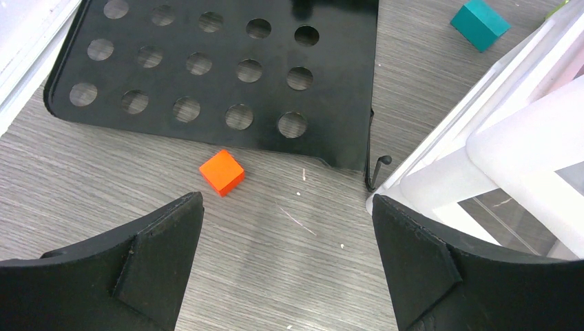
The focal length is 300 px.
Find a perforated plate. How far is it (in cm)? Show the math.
Position in the image: (153, 75)
Opposite edges: (58, 59), (372, 85)
Size in pixels = sqrt((372 - 58)^2 + (85 - 59)^2) = 315 px
Actual size: about 28.4 cm
Depth = focal length * actual size / size in pixels = 300 * 28.4 / 315 = 27.0 cm
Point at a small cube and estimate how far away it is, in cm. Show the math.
Position in the image: (222, 170)
Opposite edges: (209, 184), (236, 160)
Size in pixels = sqrt((236 - 209)^2 + (184 - 160)^2) = 36 px
Actual size: about 2.6 cm
Depth = focal length * actual size / size in pixels = 300 * 2.6 / 36 = 21.7 cm
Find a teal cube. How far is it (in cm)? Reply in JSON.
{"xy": [477, 21], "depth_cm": 30.8}
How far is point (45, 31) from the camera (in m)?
0.293
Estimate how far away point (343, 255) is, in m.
0.238
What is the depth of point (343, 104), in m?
0.274
